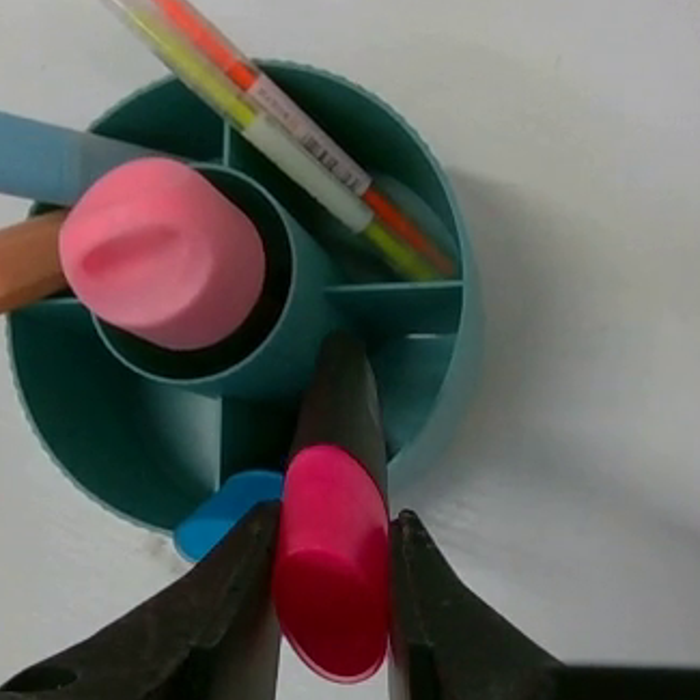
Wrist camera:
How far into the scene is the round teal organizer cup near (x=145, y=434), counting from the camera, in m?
Approx. 0.327 m
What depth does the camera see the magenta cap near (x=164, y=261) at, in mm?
Approx. 193 mm
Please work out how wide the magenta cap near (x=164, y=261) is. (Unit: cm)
Approx. 4.8 cm
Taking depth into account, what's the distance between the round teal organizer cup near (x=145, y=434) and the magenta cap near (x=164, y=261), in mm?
Approx. 145 mm
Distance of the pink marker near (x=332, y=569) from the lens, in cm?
Approx. 12.5 cm
